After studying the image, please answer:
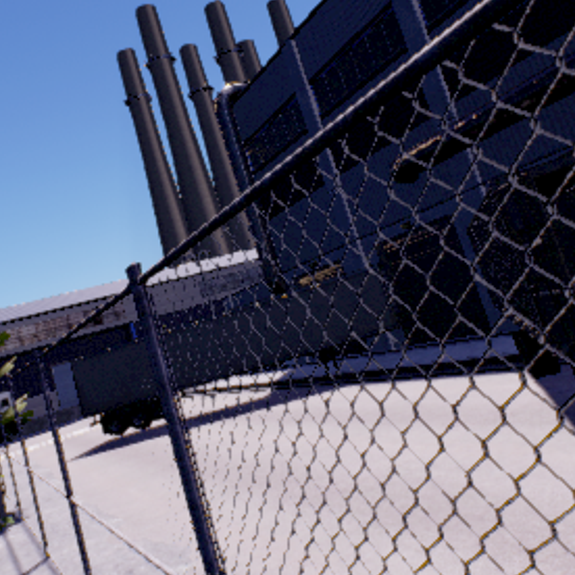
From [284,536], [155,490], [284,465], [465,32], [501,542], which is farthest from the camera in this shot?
[155,490]

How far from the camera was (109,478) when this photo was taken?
19215 millimetres

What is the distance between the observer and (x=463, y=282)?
25.6 meters

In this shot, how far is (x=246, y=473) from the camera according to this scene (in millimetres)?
14397

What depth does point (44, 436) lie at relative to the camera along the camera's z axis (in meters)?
44.2

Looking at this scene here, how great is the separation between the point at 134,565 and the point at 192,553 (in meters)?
0.84

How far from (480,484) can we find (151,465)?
11926 mm

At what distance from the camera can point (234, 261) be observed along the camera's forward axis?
6366cm

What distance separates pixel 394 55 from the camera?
2483 centimetres

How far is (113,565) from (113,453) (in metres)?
14.9

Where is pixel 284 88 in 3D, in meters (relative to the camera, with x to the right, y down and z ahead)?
(-0.21, -10.03, 32.13)

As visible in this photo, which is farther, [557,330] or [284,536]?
[284,536]

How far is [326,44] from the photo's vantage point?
28.3 m

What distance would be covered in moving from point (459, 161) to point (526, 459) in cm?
1524

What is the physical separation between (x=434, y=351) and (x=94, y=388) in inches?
548

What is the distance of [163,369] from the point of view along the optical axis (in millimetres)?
3275

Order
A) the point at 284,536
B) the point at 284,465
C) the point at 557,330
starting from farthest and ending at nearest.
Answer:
1. the point at 284,465
2. the point at 284,536
3. the point at 557,330

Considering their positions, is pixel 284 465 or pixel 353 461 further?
pixel 284 465

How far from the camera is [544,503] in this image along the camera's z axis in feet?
26.6

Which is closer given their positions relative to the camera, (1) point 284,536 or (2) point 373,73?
(1) point 284,536

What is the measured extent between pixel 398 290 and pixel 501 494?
67.3ft

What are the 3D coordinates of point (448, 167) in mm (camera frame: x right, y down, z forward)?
(5770, -4475, 24057)

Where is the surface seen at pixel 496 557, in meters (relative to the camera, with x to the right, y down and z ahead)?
(2.03, 2.59, 7.10)
